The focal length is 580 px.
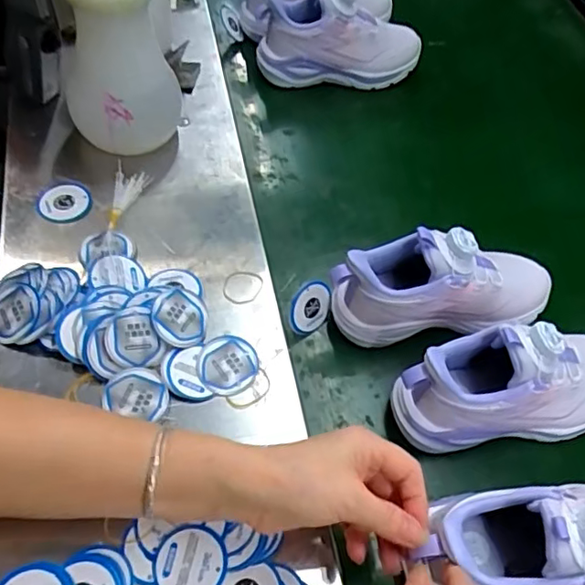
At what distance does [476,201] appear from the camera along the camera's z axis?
0.628m

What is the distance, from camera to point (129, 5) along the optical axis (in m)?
0.479

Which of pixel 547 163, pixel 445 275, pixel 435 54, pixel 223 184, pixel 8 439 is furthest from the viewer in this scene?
pixel 435 54

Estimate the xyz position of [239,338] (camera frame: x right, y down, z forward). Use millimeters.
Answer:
(-44, 39, 489)

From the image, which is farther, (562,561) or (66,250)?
(66,250)

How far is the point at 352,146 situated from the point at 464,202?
141 mm

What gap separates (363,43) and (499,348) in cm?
41.4

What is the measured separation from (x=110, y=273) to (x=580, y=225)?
49.4 centimetres

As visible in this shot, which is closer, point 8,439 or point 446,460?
point 8,439

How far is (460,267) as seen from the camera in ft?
1.539

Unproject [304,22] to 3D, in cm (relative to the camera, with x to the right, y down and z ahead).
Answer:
(1.5, -30.7, 66.7)

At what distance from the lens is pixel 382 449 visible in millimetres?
362

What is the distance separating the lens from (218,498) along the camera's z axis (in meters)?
0.344

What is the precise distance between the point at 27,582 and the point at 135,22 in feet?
1.756

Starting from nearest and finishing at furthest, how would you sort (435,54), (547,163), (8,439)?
(8,439)
(547,163)
(435,54)

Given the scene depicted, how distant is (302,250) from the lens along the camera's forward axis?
59.6 centimetres

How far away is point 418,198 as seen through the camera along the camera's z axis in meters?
0.622

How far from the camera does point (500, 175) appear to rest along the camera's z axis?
25.79 inches

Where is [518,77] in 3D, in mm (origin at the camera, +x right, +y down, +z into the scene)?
(298, -283, 760)

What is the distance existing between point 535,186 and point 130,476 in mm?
535

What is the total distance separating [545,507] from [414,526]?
8.4 cm

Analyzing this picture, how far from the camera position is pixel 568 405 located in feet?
1.499

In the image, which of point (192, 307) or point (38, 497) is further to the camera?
point (192, 307)
